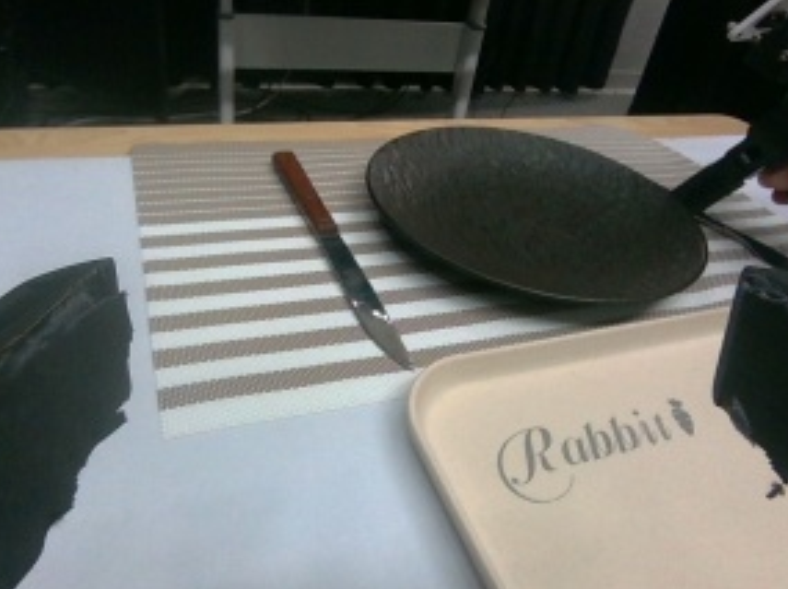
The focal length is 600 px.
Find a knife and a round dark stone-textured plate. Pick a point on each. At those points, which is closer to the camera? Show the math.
Knife: pixel (363, 297), depth ≈ 30.4 cm
Round dark stone-textured plate: pixel (512, 203), depth ≈ 39.3 cm
Comparison: 30.4 < 39.3
Closer to the camera: knife
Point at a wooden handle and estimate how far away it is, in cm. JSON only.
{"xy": [286, 161], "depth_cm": 40.2}
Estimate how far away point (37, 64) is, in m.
1.757
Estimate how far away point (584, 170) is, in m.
0.430
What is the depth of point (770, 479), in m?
0.239
